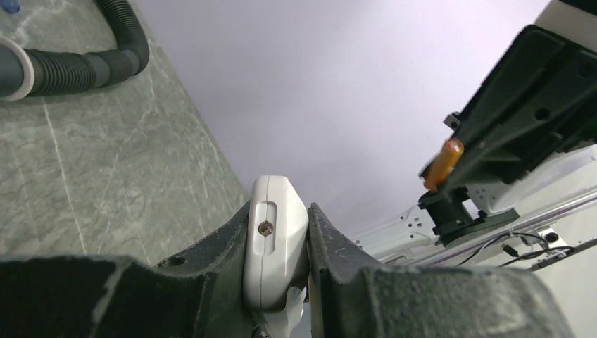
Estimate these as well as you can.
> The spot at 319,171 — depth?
0.780 m.
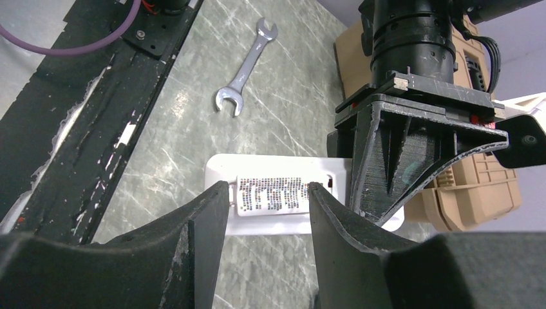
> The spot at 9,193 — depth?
0.280 m.
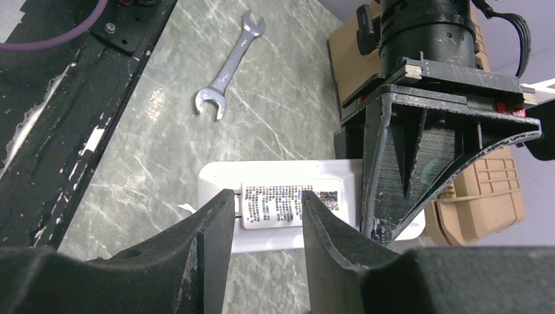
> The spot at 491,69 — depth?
0.778 m.
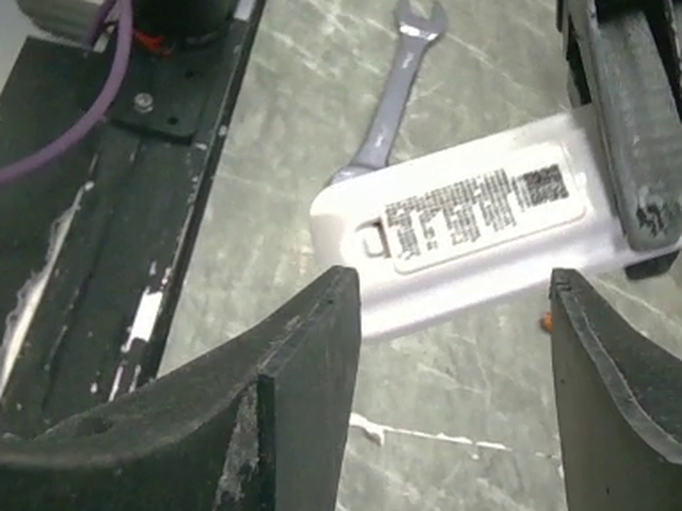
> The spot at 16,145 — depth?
0.495 m.
